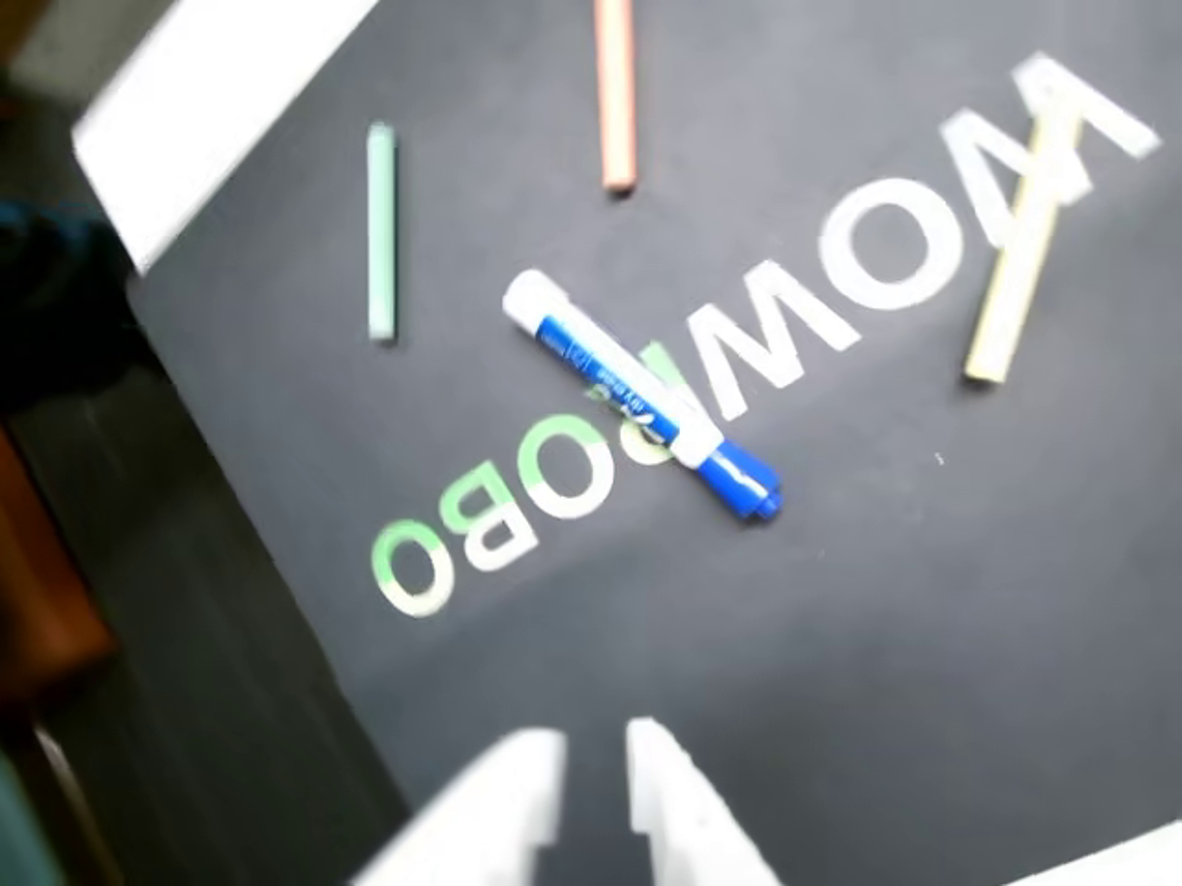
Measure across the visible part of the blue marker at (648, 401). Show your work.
True size ≈ 12.1 cm
Opposite edges: (512, 285), (776, 510)
Apparent size = sqrt((776 - 512)^2 + (510 - 285)^2) = 347 px
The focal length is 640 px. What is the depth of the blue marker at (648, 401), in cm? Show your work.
Depth = focal length * true size / apparent size = 640 * 12.1 / 347 = 22.3 cm
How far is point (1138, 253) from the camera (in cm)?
18.4
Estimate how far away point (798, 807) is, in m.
0.231
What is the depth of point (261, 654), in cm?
119.7
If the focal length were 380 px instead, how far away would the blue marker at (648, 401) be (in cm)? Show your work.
Depth = focal length * true size / apparent size = 380 * 12.1 / 347 = 13.3 cm
